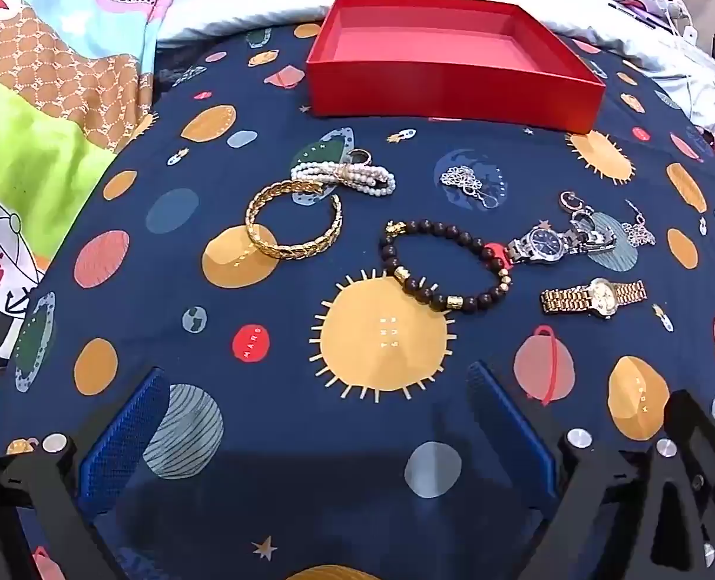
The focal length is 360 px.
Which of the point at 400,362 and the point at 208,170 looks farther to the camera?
the point at 208,170

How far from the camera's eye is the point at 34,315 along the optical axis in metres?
0.178

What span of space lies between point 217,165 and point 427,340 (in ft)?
0.634

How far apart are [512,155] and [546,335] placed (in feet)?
0.449

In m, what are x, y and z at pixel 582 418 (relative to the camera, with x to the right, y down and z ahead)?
(0.110, 0.064, 0.144)

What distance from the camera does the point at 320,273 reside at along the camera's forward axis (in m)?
0.191

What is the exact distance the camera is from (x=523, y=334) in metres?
0.169

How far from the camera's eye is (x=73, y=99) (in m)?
0.273

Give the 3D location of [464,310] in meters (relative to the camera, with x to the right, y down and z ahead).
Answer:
(0.054, 0.011, 0.177)

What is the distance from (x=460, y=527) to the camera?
124mm

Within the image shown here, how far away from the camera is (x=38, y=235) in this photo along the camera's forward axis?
0.782ft

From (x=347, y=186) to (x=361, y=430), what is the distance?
14.8 centimetres

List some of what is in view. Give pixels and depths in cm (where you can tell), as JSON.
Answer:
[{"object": "navy planet-print sheet", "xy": [373, 493], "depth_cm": 13.5}, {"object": "pearl bracelet", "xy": [348, 176]}, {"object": "gold watch", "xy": [594, 295], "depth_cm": 17.0}, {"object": "empty red box", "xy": [449, 58]}, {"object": "dark bead bracelet", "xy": [443, 263]}, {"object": "silver watch", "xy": [549, 241], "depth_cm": 19.0}]

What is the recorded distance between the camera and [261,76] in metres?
0.317

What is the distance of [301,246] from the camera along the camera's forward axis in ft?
0.628

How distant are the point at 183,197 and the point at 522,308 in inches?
8.91

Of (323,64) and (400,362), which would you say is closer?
(400,362)

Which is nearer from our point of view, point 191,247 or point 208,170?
point 191,247
